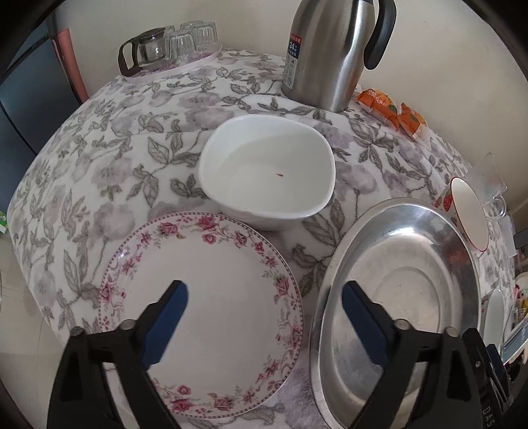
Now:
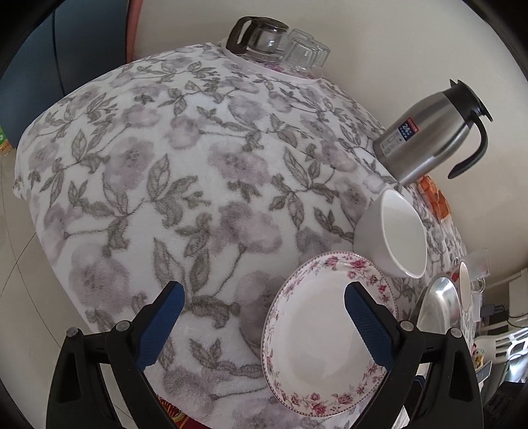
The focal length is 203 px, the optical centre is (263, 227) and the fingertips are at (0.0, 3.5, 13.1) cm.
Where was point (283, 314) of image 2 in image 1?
[132, 292]
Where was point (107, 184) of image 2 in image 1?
[45, 224]
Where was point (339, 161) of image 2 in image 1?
[209, 120]
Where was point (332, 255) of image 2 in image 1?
[161, 222]
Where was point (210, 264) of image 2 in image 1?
[88, 258]
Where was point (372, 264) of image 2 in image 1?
[223, 218]
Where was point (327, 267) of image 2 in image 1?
[168, 237]
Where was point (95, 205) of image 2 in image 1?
[41, 240]
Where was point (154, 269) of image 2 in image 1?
[64, 271]
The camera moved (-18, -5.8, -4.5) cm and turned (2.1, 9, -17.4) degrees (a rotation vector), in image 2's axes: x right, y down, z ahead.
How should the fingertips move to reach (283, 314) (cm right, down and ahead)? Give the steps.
In image 1: (132, 292)
Lens distortion: too large to triangulate
Estimated depth ≈ 17.6 cm
Right of the camera ≈ 1.9 cm
Down from the camera ≈ 8.1 cm
From the fingertips = (right, down, depth) - fingertips = (1.9, 8.1, 17.6) - (0.0, 3.5, 13.1) = (1.9, 4.6, 4.5) cm
Would the fingertips close on that exact spot? no
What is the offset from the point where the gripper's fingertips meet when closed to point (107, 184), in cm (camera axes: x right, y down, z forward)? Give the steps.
In image 1: (45, 224)
Lens distortion: too large to triangulate
Estimated depth ≈ 16.5 cm
Right of the camera ≈ -16.5 cm
Down from the camera ≈ -4.5 cm
From the fingertips = (right, down, depth) - fingertips = (-16.5, -4.5, 16.5) - (0.0, 3.5, 13.1) = (-16.5, -8.0, 3.4) cm
Would the fingertips close on that exact spot? no
